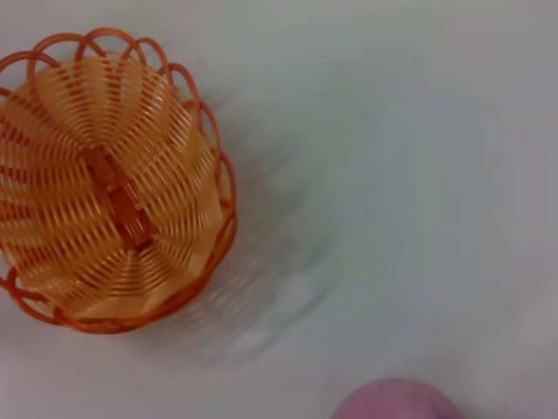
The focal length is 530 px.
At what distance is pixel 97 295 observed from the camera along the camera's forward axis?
250 millimetres

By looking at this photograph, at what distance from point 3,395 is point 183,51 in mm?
225

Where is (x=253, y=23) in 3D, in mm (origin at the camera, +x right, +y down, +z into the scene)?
(-21, -125, 355)

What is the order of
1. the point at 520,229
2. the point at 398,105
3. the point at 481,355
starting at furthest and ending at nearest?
the point at 398,105 → the point at 520,229 → the point at 481,355

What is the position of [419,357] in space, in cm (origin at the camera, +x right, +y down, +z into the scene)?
(6.0, 6.5, 23.7)

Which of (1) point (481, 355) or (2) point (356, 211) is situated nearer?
(1) point (481, 355)

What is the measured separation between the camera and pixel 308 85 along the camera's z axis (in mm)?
323

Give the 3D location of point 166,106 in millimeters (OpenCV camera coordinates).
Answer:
(-65, -57, 292)

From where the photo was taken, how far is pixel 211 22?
359 millimetres

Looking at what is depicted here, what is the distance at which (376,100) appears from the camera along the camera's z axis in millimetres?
311

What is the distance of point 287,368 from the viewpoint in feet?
0.787

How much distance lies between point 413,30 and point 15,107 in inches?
9.54

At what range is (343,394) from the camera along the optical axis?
0.232 m

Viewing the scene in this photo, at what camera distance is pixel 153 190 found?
0.284m

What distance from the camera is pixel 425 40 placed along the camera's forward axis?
13.01 inches

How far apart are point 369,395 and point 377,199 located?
10.2 cm

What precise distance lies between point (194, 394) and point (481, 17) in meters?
0.278

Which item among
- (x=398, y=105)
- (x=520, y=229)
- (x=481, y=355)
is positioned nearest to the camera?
(x=481, y=355)

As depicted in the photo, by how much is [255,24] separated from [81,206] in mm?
165

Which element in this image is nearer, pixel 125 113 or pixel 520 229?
pixel 520 229

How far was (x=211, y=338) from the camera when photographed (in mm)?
251

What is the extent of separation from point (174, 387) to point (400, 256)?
0.404 ft

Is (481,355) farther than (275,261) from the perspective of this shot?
No
